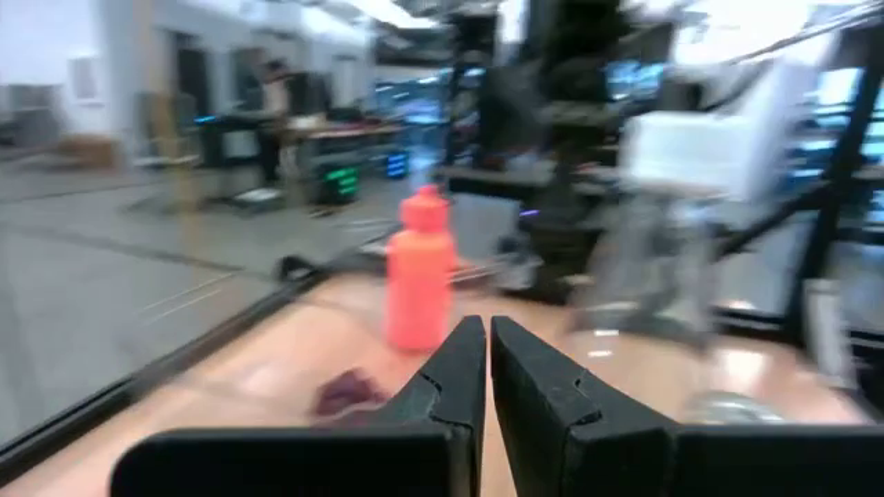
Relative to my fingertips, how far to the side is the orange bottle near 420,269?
4.1 cm left
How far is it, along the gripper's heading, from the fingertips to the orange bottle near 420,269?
38.6 cm
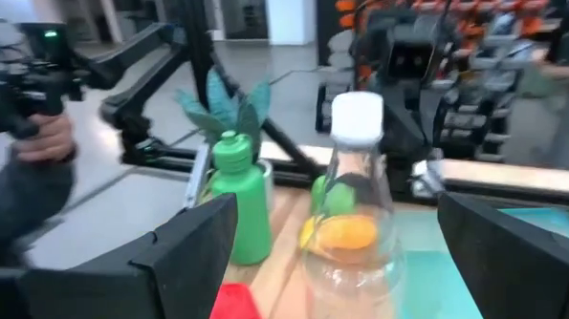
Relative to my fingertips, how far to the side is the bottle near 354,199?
1.9 cm right
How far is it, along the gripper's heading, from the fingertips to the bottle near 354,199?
8.1 cm
